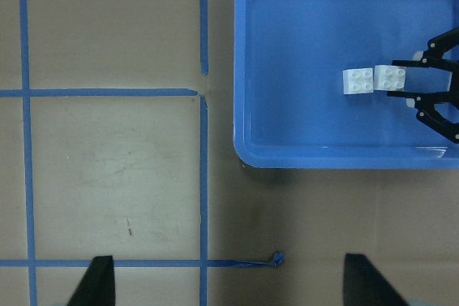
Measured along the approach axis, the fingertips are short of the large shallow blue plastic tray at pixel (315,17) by 36 cm.
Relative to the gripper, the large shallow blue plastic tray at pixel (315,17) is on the right.
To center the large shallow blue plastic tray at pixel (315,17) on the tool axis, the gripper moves 14 cm to the right and 16 cm up.
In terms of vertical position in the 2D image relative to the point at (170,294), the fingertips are further up.
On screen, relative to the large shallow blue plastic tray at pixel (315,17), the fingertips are lower.
